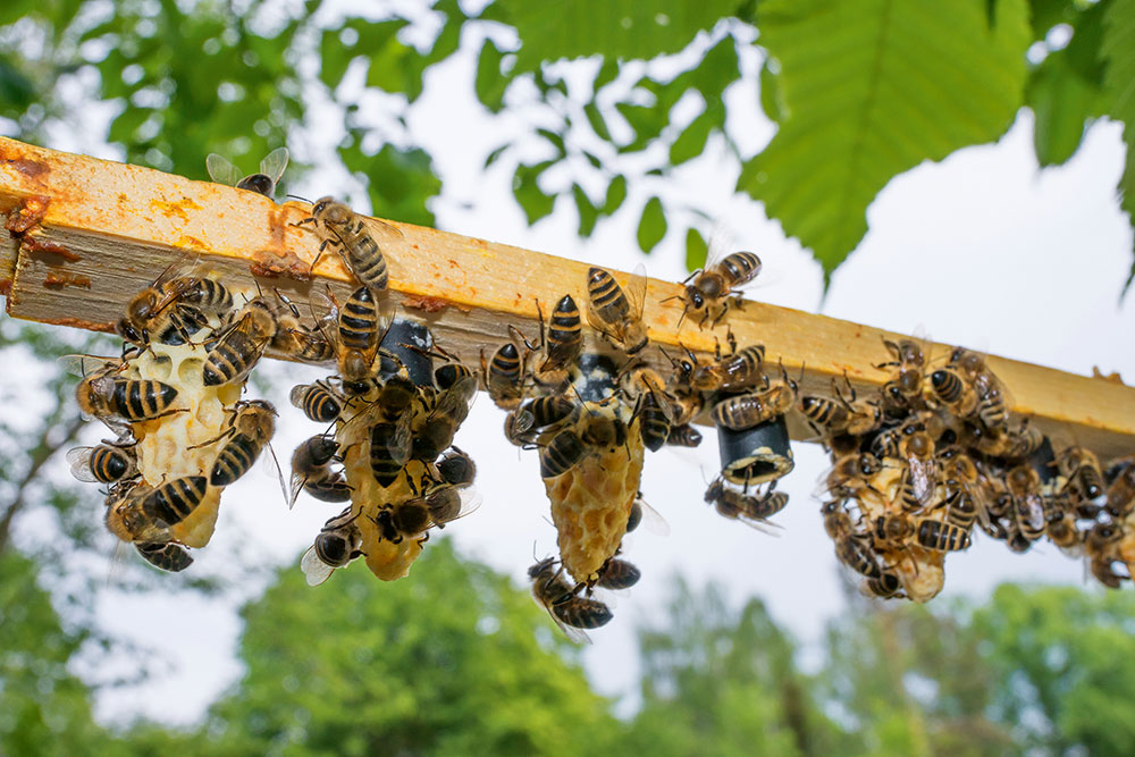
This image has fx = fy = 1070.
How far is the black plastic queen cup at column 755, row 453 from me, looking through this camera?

~14.8 cm

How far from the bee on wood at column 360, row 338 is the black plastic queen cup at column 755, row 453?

~5.9 cm

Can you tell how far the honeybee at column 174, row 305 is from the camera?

~11.8 cm

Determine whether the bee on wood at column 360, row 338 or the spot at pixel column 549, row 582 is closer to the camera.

the bee on wood at column 360, row 338

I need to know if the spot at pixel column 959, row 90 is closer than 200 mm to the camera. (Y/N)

Y

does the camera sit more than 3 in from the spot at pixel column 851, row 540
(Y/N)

Y

